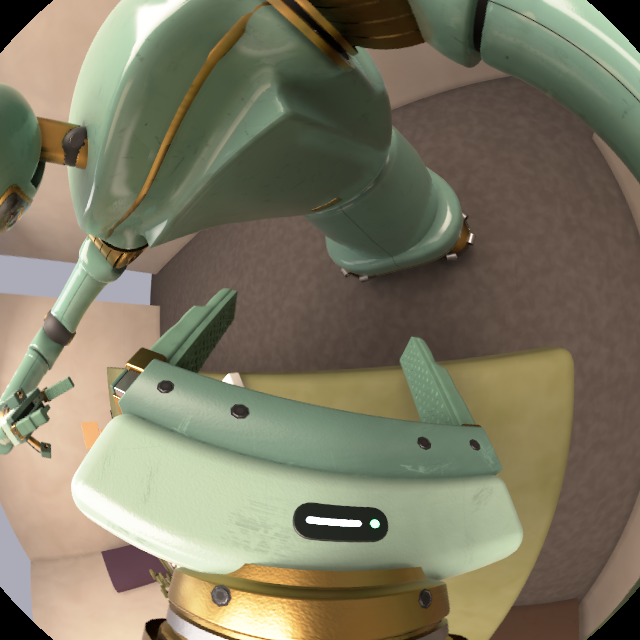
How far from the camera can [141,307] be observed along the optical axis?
2383 millimetres

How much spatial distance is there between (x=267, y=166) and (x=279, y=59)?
12.6 cm

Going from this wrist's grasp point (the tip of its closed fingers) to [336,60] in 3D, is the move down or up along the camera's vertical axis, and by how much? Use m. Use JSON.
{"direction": "up", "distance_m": 0.168}

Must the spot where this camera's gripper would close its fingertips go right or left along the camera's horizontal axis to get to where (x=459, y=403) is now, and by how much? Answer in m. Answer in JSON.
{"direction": "right", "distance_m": 0.063}

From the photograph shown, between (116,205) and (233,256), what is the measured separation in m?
1.548

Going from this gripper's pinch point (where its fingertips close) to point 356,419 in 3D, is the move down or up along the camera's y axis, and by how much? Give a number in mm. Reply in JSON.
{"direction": "down", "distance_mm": 22}

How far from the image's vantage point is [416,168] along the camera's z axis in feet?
1.524

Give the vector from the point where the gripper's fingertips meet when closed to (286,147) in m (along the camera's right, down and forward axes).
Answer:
(-0.033, -0.164, 0.040)

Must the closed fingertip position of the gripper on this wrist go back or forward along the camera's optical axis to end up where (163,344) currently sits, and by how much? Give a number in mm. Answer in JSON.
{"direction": "back", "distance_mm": 69}

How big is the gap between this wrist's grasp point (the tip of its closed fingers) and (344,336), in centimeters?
92.7

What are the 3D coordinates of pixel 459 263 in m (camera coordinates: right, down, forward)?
(0.502, -0.203, 0.793)

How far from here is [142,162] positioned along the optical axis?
0.433ft

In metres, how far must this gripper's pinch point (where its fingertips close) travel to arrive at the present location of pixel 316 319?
1.013

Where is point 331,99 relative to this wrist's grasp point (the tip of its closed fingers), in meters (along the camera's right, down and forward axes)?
(0.008, -0.205, 0.013)

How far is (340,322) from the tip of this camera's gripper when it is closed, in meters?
0.938

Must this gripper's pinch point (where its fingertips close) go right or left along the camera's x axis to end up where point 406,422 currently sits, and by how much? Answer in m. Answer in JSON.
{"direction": "right", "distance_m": 0.023}

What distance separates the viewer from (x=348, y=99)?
17.3 centimetres

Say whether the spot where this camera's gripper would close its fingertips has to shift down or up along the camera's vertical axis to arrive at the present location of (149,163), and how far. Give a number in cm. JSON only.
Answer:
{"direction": "up", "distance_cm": 12.8}

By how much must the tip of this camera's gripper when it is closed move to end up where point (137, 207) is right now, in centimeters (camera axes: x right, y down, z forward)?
(-18.8, -12.0, 3.8)

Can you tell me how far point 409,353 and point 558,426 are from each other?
12.8 centimetres
